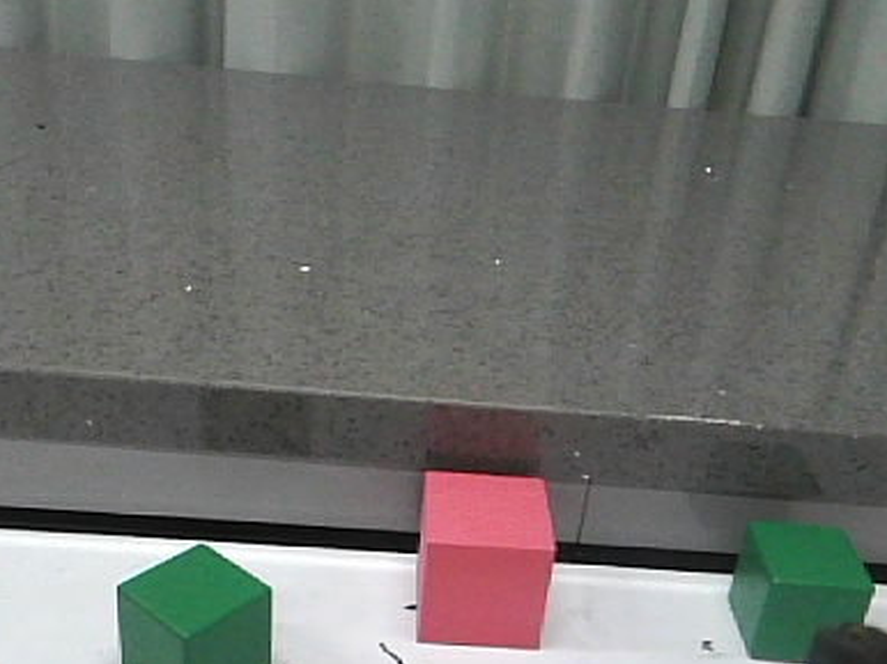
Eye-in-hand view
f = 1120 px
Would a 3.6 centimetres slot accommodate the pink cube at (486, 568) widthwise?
no

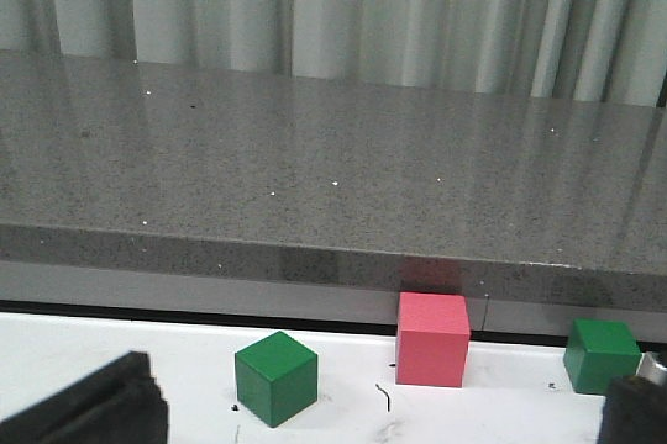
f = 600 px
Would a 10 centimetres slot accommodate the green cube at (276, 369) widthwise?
yes

